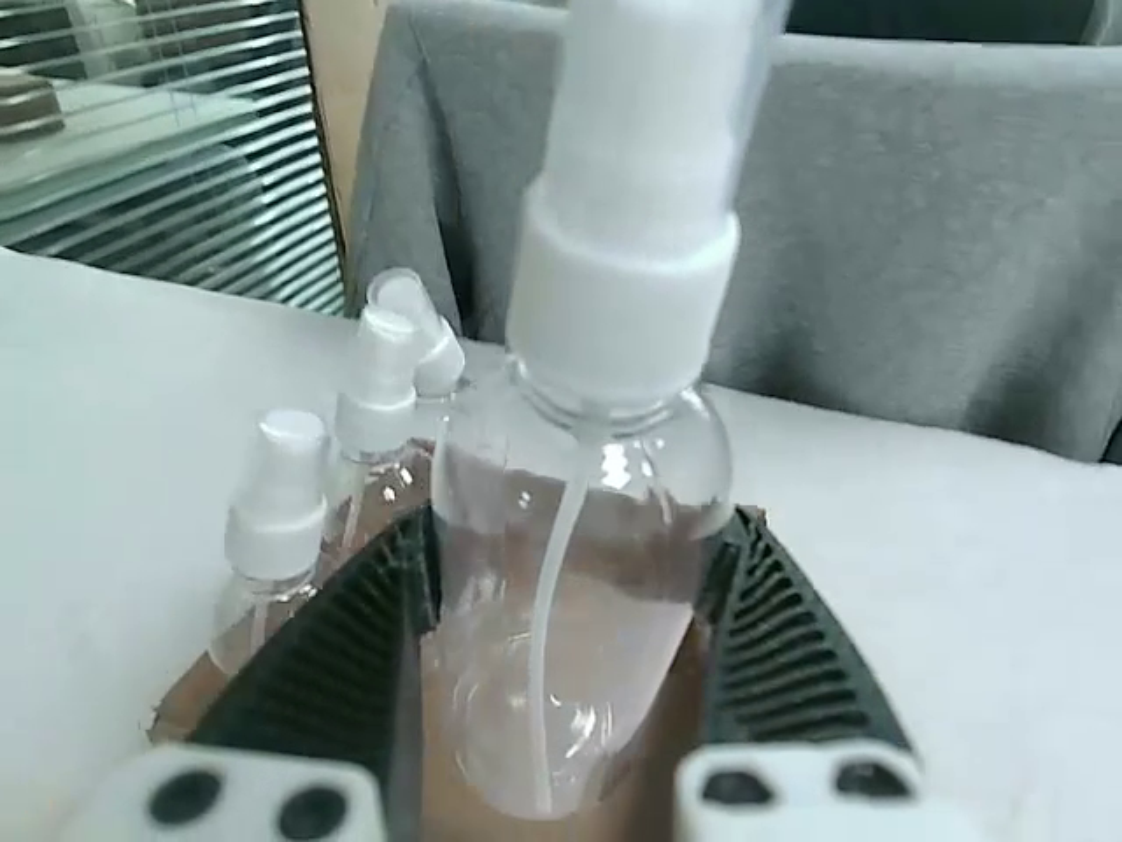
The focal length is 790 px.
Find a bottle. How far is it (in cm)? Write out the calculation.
Location: (277, 509)
Edge pixels: (225, 537), (318, 551)
Span in the image = √((318 − 225)² + (551 − 537)²) = 94 px
True span ≈ 2.2 cm
Distance = focal length × true span / span in the image = 790 × 2.2 / 94 = 18.5 cm
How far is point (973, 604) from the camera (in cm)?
36.4
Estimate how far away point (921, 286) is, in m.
0.43
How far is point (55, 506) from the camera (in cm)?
36.7
